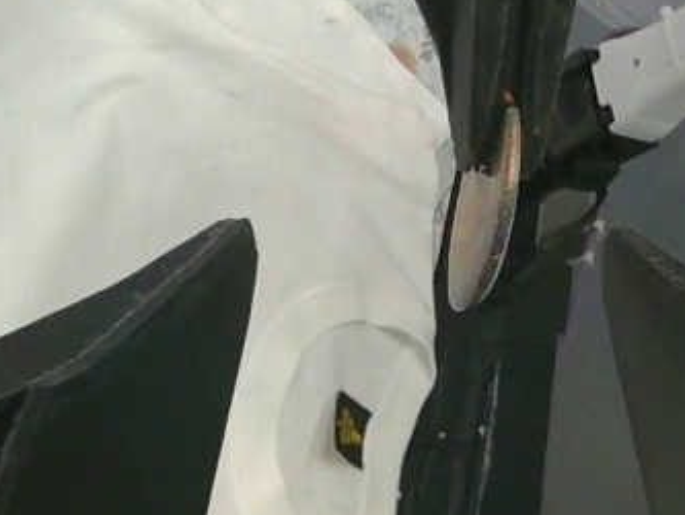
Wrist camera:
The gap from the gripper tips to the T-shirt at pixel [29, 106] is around 15.2 inches.
